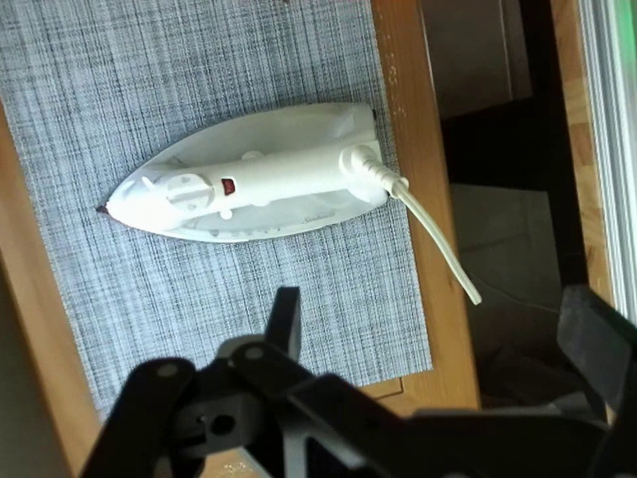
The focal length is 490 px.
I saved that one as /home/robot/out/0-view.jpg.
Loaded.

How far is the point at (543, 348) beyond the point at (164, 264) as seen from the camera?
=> Around 746 millimetres, I think.
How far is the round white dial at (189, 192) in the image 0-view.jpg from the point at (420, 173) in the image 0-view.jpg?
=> That's roughly 235 millimetres.
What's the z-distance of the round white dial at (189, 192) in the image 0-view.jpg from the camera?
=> It's roughly 334 millimetres from the lens.
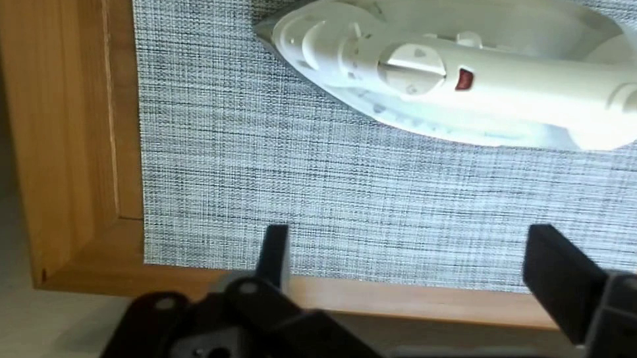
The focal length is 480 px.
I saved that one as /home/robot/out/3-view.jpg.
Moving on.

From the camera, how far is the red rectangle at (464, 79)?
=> Somewhere near 246 millimetres.
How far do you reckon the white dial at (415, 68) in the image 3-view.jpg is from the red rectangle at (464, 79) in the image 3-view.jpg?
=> Around 26 millimetres, point to point.
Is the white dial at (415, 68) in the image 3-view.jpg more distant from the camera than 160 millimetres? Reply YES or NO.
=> YES
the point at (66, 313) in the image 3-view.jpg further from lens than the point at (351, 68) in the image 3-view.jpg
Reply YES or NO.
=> YES
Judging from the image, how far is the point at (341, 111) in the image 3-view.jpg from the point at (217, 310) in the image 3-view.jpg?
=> 281 millimetres
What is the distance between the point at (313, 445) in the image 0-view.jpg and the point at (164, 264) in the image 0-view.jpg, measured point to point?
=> Around 388 millimetres.
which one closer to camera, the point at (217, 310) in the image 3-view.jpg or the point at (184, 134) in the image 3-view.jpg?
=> The point at (217, 310) in the image 3-view.jpg is in front.
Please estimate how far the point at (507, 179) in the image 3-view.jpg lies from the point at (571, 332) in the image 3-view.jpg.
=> Around 284 millimetres, point to point.
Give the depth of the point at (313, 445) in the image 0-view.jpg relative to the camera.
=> 97 millimetres, roughly.
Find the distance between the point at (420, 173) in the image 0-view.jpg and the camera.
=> Somewhere near 472 millimetres.
